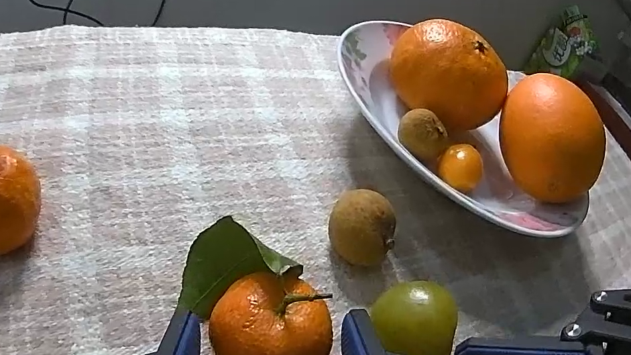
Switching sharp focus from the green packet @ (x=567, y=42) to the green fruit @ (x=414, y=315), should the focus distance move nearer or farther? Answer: nearer
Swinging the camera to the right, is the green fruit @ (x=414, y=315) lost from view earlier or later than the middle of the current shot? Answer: later
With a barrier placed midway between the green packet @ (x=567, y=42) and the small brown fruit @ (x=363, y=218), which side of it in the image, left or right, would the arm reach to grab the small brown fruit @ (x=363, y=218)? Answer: left
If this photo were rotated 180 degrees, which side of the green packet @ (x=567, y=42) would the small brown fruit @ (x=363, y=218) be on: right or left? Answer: right
